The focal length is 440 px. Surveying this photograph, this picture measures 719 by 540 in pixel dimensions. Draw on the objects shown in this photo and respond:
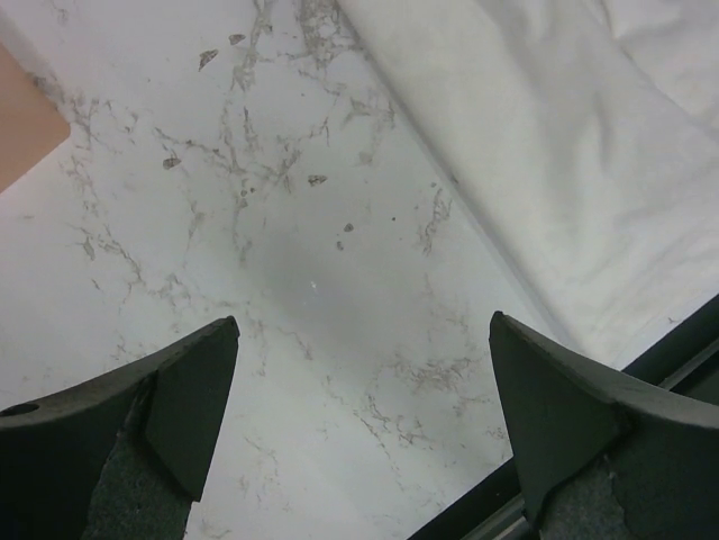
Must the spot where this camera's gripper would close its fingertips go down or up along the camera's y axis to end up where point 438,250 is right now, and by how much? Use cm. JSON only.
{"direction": "up", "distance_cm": 3.2}

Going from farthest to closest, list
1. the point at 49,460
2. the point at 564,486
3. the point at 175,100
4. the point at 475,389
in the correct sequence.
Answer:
the point at 475,389 > the point at 175,100 > the point at 564,486 > the point at 49,460

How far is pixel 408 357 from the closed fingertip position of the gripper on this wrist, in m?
0.14

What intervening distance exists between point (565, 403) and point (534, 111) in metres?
0.21

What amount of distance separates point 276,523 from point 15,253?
0.777 feet

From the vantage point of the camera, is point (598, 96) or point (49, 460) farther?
point (598, 96)

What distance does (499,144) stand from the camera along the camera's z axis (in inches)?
10.13

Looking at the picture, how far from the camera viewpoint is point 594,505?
0.08 meters

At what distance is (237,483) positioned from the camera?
0.29 metres

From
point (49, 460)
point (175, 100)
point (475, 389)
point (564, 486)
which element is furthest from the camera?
point (475, 389)

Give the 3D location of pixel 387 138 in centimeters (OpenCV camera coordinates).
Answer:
(1.2, -7.8, 25.7)

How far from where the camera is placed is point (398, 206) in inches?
10.35

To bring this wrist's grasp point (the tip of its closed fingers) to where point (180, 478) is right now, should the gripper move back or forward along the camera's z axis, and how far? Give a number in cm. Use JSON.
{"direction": "back", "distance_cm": 4.6}

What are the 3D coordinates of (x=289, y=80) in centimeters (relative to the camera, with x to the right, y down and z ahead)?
(-4.4, -11.0, 25.1)

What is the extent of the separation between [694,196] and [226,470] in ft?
1.12

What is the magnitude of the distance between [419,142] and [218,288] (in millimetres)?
149

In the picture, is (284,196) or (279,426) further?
(279,426)

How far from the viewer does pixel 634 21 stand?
0.25 m

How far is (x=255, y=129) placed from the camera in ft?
0.84

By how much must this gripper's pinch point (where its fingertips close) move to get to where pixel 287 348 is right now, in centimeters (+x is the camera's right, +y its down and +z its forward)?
(-4.8, 2.9, 12.5)

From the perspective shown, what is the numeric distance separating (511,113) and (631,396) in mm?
212

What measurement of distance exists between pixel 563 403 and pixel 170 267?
23.7 cm

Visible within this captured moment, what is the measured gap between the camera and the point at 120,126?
0.25 metres

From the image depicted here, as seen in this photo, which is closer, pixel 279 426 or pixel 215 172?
pixel 215 172

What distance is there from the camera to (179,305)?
0.27 m

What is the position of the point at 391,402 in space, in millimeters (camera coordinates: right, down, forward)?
(16, 83, 281)

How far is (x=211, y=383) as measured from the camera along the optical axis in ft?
0.41
